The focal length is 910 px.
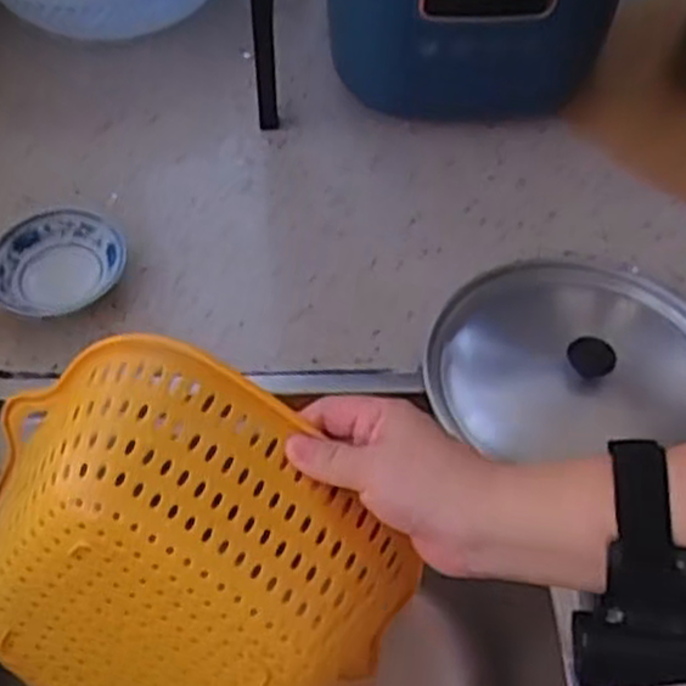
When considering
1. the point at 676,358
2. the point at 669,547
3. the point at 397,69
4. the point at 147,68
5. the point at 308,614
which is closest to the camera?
the point at 669,547

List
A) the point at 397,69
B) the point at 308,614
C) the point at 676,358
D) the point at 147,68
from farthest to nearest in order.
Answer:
the point at 147,68, the point at 397,69, the point at 676,358, the point at 308,614

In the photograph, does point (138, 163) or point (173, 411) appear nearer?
point (173, 411)

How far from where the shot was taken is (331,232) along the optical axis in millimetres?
677

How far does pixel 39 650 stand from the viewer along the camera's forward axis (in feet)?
1.523

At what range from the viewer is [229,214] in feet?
2.241

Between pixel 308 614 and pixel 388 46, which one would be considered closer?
pixel 308 614

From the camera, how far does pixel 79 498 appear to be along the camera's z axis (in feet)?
1.360

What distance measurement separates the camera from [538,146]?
2.373 feet

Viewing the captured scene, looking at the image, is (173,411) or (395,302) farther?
(395,302)

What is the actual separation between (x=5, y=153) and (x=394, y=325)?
346 millimetres

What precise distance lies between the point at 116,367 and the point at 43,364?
0.529 ft

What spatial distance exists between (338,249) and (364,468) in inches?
10.40

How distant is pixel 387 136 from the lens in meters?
0.754

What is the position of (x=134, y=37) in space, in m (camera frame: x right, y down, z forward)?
(-0.183, -0.268, 0.778)

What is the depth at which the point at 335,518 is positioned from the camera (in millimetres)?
456

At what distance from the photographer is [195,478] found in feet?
1.404

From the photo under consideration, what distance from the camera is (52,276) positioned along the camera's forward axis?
62.9 centimetres

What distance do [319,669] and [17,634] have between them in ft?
0.523

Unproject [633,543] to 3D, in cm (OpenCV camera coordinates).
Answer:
(11.8, 8.2, 38.5)

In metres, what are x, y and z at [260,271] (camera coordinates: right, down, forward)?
(-0.060, -0.051, 0.649)

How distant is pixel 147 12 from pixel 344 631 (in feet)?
1.819

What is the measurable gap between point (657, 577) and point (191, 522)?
0.661 ft
